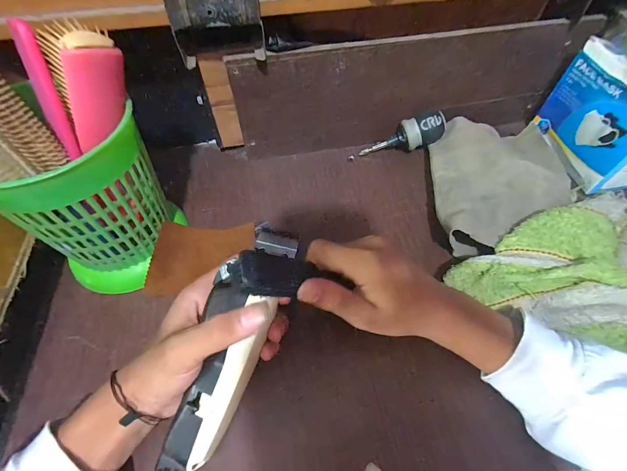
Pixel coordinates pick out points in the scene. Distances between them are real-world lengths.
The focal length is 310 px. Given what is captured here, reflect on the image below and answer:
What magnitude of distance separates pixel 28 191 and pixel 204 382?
0.17 m

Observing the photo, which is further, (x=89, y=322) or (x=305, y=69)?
(x=305, y=69)

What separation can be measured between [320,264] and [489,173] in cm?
25.0

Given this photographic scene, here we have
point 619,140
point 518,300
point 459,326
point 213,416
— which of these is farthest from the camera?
point 619,140

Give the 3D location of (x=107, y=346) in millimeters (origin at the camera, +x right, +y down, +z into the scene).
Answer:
(-182, 97, 274)

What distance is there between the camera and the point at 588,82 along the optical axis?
1.143 feet

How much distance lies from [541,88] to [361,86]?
0.24m

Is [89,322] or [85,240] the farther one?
[89,322]

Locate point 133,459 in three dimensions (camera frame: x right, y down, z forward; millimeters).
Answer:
(-129, 161, 224)

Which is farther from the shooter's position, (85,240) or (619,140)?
(619,140)

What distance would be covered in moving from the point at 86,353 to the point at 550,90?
1.930 ft

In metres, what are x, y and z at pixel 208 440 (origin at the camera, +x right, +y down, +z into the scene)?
(-0.068, 0.133, 0.202)

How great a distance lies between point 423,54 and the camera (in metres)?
0.34

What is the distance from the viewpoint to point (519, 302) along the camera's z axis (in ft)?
0.89

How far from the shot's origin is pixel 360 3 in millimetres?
275

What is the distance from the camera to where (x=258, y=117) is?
0.36 m

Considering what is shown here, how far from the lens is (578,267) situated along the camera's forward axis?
10.26 inches

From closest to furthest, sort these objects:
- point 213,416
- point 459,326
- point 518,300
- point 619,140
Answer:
point 213,416 < point 459,326 < point 518,300 < point 619,140

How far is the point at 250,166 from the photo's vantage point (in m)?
0.40

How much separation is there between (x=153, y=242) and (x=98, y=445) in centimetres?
16.0

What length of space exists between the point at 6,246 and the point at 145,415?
0.583ft

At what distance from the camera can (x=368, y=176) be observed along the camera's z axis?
39.6 cm

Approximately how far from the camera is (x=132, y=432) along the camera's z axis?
0.674 ft
